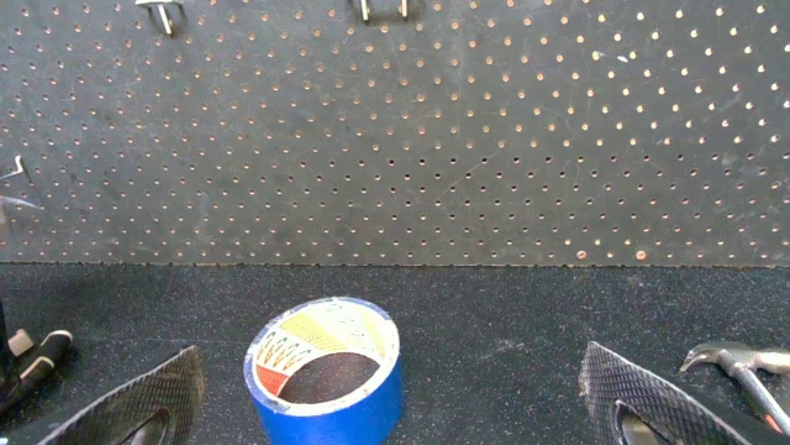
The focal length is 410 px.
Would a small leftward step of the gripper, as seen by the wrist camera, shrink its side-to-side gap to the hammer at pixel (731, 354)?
No
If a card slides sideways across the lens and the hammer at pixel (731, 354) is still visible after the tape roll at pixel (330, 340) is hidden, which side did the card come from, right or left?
Left
